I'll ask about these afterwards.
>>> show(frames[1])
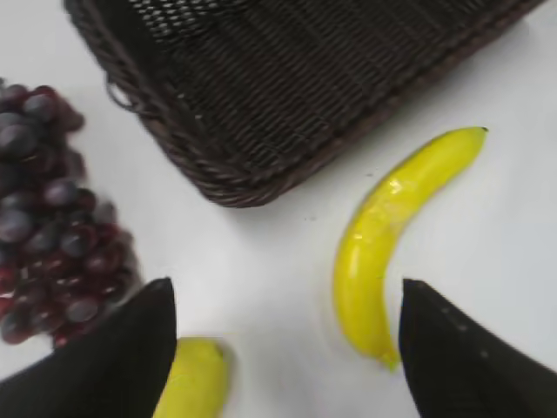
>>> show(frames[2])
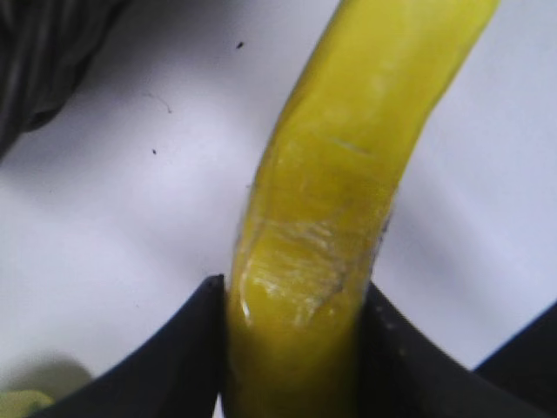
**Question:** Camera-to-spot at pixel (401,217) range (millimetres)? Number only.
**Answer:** 209

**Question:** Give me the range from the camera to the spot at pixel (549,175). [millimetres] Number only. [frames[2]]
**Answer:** 220

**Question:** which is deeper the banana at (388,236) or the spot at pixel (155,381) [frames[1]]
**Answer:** banana at (388,236)

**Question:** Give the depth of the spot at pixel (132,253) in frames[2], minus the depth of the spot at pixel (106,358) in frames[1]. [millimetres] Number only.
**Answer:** 110

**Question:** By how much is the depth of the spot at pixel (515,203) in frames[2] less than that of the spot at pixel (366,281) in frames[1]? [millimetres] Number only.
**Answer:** 76

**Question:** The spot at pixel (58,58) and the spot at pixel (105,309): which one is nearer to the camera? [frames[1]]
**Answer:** spot at pixel (105,309)

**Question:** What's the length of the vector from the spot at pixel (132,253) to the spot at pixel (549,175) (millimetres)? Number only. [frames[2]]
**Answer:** 207

